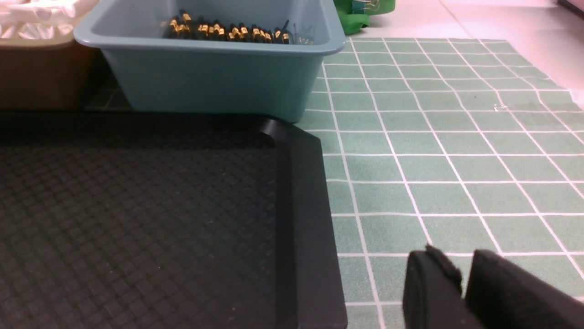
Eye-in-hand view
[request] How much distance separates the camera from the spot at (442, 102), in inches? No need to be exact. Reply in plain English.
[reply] Looking through the camera, the spot at (442, 102) is about 18in away.
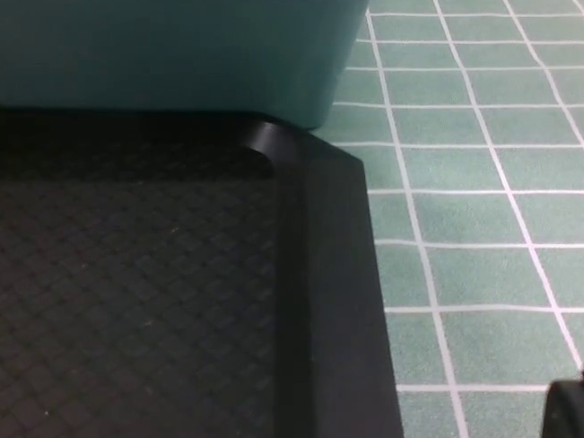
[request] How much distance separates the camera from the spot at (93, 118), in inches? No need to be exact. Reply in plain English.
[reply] Looking through the camera, the spot at (93, 118) is about 16in away.
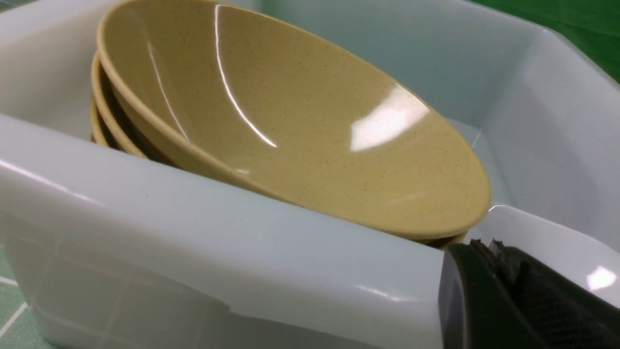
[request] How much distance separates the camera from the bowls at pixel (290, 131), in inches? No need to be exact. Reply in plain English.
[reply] Looking through the camera, the bowls at pixel (290, 131) is about 12in away.
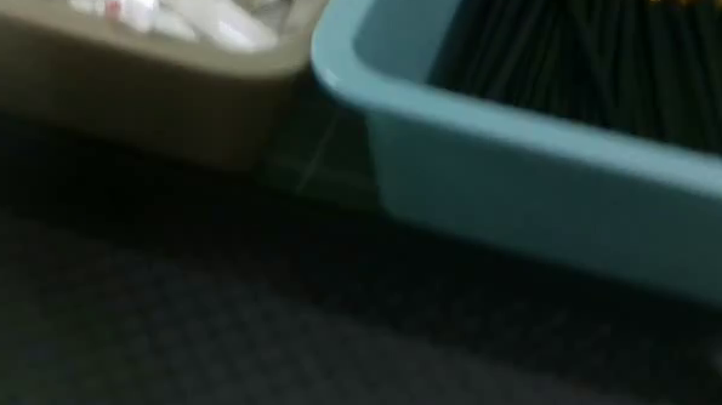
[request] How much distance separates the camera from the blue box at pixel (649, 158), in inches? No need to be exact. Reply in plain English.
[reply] Looking through the camera, the blue box at pixel (649, 158) is about 14in away.
